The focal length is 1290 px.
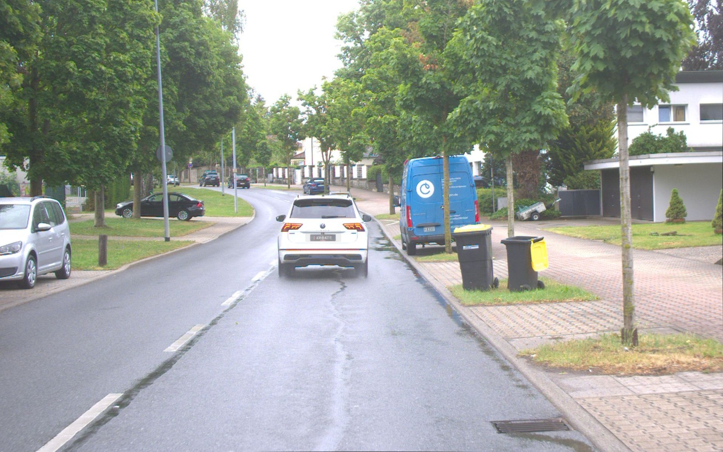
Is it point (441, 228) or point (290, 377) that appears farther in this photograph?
point (441, 228)

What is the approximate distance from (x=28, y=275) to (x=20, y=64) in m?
4.75

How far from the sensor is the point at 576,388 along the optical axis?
10.6 m

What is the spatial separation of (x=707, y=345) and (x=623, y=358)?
4.00 feet

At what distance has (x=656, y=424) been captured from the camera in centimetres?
873

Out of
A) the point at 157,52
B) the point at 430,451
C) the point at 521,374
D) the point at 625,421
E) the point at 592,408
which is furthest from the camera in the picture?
the point at 157,52

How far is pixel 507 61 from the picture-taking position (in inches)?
796

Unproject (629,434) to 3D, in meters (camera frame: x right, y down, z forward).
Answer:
(1.77, 1.39, 8.47)

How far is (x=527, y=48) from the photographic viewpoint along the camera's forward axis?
2060 centimetres

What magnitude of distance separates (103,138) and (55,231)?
1811 cm

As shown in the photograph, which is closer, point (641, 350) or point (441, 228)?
point (641, 350)

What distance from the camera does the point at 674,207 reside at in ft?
165

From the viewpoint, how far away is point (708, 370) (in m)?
11.0

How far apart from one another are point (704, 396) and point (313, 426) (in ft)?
10.3

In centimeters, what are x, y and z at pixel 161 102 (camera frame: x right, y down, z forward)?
(-758, -452, 4945)

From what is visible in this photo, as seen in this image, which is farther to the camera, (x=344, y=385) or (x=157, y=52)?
(x=157, y=52)

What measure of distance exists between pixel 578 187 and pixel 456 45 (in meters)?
37.6

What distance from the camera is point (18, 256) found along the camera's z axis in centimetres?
2240

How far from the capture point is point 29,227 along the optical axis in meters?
23.4

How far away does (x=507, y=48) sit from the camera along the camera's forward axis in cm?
2025

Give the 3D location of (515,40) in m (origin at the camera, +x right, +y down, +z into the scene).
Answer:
(2.47, -2.85, 20.46)

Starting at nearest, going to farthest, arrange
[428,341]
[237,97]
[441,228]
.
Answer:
[428,341] < [441,228] < [237,97]

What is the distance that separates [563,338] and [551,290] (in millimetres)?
5937
